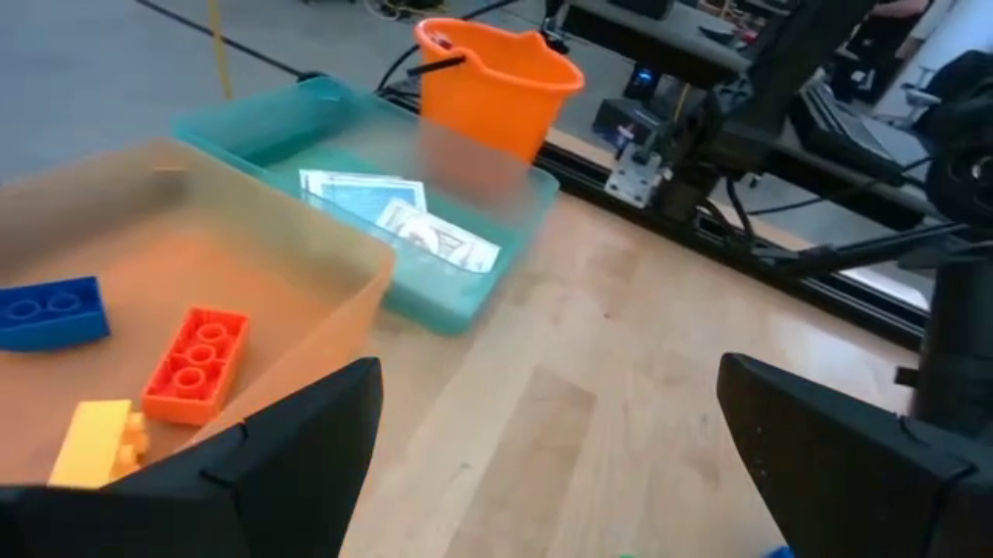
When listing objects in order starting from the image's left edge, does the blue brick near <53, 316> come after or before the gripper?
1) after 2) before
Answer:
2
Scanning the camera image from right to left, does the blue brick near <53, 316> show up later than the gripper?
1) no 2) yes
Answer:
2
